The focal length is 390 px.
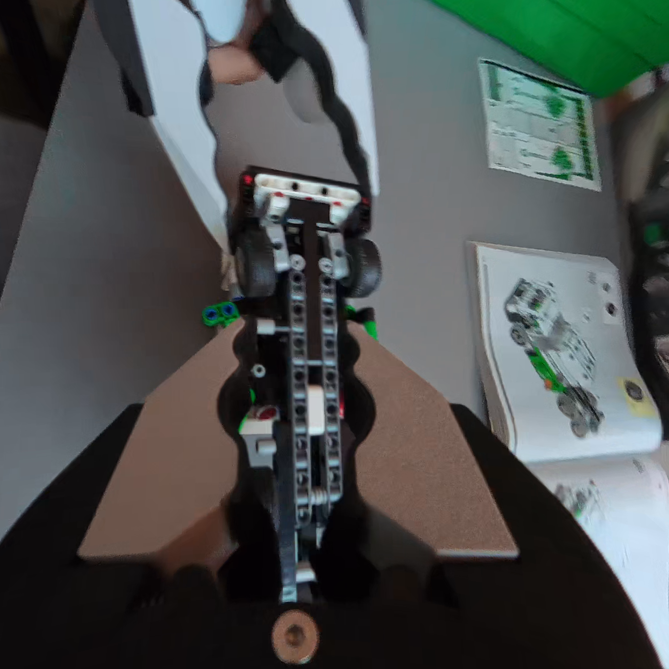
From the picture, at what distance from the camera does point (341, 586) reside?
186mm

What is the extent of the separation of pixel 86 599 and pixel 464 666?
0.169 feet

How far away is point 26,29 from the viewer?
21.95 inches

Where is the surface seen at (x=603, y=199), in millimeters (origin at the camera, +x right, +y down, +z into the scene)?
(279, -136, 454)

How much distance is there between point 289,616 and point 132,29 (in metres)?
0.199

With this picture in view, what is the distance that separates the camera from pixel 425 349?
1.060 ft

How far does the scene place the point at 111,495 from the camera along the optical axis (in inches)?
2.62

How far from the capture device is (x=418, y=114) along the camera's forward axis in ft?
1.227

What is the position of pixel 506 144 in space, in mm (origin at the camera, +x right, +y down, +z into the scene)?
(162, -178, 412)

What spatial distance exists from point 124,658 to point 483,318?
34.3 cm

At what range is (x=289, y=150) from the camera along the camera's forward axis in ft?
1.026

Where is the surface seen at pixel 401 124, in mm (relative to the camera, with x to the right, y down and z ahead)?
(55, -178, 364)

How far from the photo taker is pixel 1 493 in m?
0.191

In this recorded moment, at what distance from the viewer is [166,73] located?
0.530 feet

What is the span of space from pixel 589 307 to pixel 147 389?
1.316 ft

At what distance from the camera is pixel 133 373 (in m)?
0.232

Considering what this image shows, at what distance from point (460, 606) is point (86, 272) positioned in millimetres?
260
